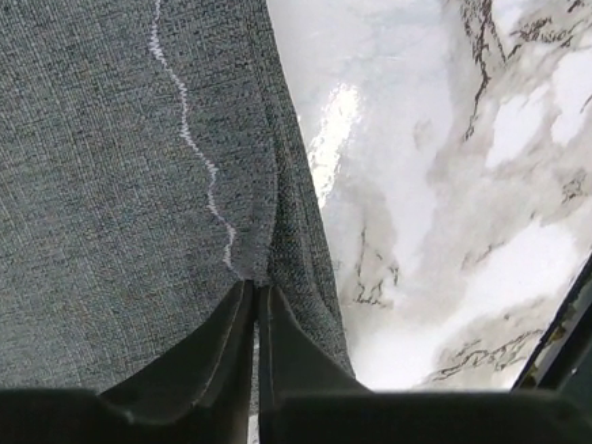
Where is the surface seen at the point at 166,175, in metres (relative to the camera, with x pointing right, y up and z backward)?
(-0.037, 0.013, -0.149)

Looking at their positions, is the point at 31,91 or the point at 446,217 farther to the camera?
the point at 446,217

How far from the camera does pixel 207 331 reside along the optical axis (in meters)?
0.105

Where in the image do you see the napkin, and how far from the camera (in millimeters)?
[30, 143], 140 millimeters

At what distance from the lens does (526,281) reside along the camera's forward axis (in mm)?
184

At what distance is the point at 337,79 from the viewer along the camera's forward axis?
149mm

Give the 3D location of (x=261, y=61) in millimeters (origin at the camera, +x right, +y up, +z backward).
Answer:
(-9, 42, -140)

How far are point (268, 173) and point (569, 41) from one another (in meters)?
0.093

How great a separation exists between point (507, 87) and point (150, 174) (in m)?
0.105

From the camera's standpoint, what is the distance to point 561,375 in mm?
206

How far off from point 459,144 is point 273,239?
6.2 cm

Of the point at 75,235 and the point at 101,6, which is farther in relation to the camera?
the point at 75,235

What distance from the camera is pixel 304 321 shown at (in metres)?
0.171

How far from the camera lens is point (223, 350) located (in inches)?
3.73

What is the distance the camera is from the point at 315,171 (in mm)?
159

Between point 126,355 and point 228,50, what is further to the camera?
point 126,355

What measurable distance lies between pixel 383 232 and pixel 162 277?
0.070 meters

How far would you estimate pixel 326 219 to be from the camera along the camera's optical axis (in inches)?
6.51
